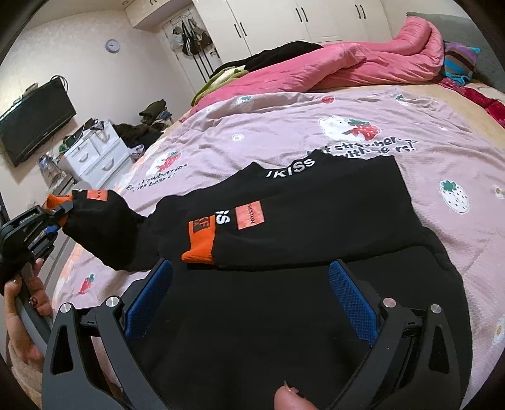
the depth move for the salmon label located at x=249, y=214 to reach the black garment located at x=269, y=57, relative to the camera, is farther
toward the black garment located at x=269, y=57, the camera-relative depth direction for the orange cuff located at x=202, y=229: farther
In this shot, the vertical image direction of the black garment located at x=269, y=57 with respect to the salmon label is up.
